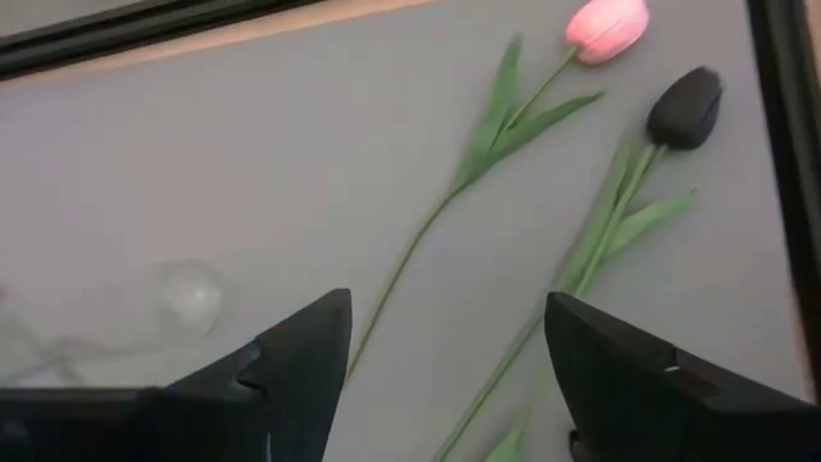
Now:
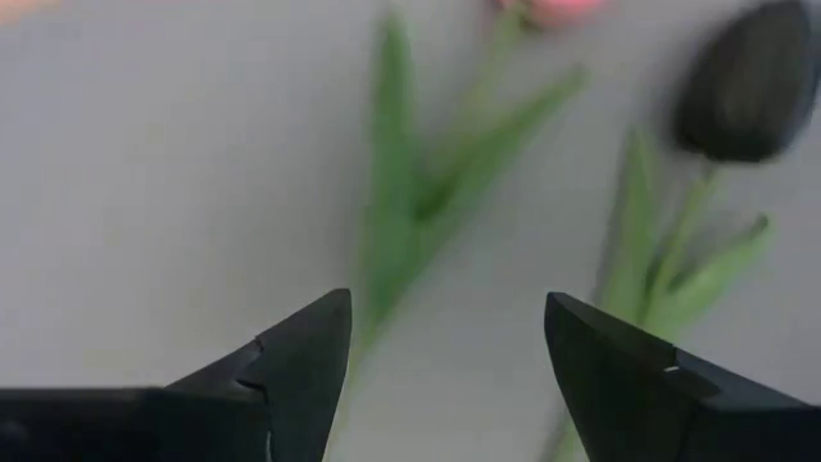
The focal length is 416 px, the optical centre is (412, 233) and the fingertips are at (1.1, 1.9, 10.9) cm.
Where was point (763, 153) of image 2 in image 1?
[691, 147]
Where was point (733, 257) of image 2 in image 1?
[670, 204]
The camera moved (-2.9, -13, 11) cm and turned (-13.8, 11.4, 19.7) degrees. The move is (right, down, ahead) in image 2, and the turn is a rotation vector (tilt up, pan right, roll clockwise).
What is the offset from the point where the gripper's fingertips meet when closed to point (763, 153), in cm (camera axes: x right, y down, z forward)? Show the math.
In image 1: (691, 147)
Lens distortion: small
Corrected for the turn = (691, 147) rotated by (13.8, -11.4, -19.7) degrees = (546, -28)
Shift in x = 546 - 763 = -217 px
Pixels from centre = 546 - 412 = 134 px
Depth = (focal length * move right - pixels from centre * move ahead) / shift = (416 * (-2.9) - 134 * 11) / (-217) = (-1206.4 - 1474) / (-217) = -2680.4 / (-217) = 12.4 cm
Right of the camera = (x - centre x) * depth / focal length = (763 - 412) * 12.4 / 416 = 10.5 cm
Down from the camera = (y - centre y) * depth / focal length = (153 - 233) * 12.4 / 416 = -2.4 cm
From the fingertips = (right, down, depth) - fingertips = (10.5, -2.4, 12.4) - (1.1, 1.9, 10.9) = (9.4, -4.3, 1.5) cm
Between the fingers? no
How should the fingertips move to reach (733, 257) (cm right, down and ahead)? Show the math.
In image 1: (670, 204)
Lens distortion: small
Corrected for the turn = (670, 204) rotated by (13.8, -11.4, -19.7) degrees = (541, 38)
Shift in y = 38 - 257 = -219 px
Pixels from centre = 38 - 233 = -195 px
Depth = (focal length * move down - pixels from centre * move ahead) / shift = (416 * (-13) - (-195) * 11) / (-219) = (-5408 - (-2145)) / (-219) = -3263 / (-219) = 14.9 cm
Right of the camera: about 11.7 cm
Down from the camera: about 0.9 cm
From the fingertips = (right, down, depth) - fingertips = (11.7, 0.9, 14.9) - (1.1, 1.9, 10.9) = (10.6, -1.0, 4.0) cm
Between the fingers? no
